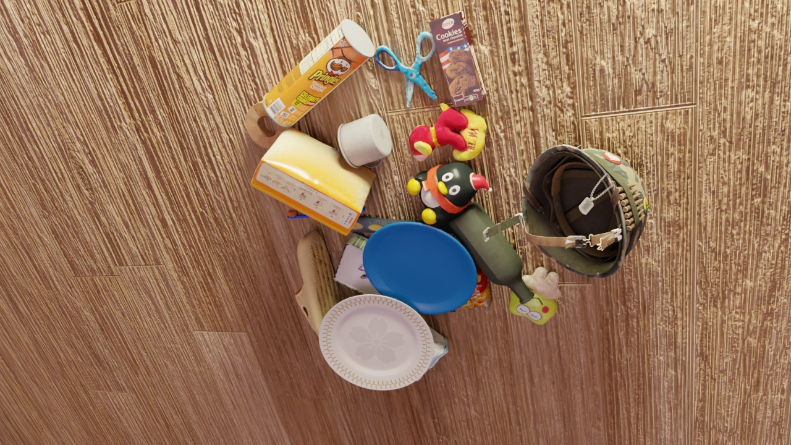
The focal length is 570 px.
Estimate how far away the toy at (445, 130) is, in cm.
98.3
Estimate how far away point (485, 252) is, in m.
1.012
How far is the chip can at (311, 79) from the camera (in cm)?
99.7
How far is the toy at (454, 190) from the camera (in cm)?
100.5
